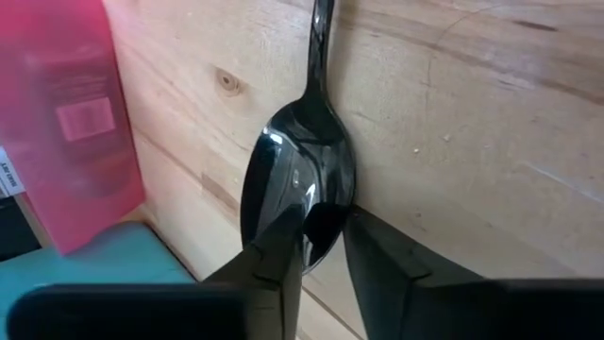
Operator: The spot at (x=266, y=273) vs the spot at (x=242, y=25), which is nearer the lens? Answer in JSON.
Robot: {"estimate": "spot at (x=266, y=273)"}
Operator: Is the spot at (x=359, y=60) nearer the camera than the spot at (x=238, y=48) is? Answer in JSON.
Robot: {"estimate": true}
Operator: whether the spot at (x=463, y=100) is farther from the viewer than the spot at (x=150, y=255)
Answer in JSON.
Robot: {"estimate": false}
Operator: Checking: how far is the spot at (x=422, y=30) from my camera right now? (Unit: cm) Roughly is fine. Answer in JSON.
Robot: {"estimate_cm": 7}
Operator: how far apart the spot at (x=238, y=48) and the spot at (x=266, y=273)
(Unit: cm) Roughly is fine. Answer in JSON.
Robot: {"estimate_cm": 8}
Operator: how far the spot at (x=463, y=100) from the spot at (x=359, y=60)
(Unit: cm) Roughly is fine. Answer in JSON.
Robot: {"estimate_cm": 3}
